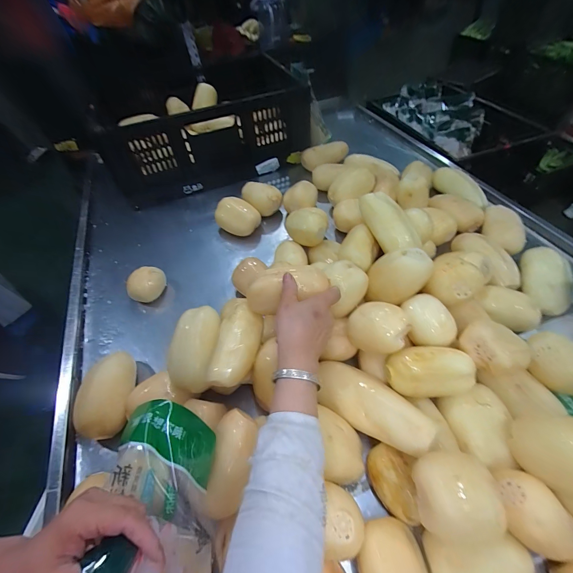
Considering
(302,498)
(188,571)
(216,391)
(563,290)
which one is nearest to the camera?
(302,498)

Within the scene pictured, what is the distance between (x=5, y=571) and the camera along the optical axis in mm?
220

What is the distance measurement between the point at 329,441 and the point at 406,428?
0.332ft

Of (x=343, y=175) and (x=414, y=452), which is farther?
(x=343, y=175)

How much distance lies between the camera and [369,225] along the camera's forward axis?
0.54 metres

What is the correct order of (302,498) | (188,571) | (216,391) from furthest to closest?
(216,391) → (188,571) → (302,498)

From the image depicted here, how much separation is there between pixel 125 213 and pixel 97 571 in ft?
2.67

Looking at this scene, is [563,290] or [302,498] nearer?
[302,498]

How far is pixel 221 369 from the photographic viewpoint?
37.2 centimetres

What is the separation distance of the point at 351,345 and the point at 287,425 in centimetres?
25.1

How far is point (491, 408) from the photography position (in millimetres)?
398

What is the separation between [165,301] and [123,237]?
0.27 metres

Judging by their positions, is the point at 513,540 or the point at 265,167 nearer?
the point at 513,540

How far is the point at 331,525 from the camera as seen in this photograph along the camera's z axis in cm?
30.5

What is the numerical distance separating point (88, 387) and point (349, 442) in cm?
42.4

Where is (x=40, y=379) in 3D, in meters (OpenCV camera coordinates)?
(-1.015, 0.383, 1.167)

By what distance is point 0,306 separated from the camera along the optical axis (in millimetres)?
1265

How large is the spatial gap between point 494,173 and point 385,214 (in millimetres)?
757

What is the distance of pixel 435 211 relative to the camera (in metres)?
0.68

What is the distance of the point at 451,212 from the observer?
2.213 ft

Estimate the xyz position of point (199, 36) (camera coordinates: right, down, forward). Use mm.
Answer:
(-338, -972, 1099)

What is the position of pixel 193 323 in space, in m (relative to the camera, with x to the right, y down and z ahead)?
(-0.151, 0.060, 0.458)

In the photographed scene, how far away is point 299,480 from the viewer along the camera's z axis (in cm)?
22.1
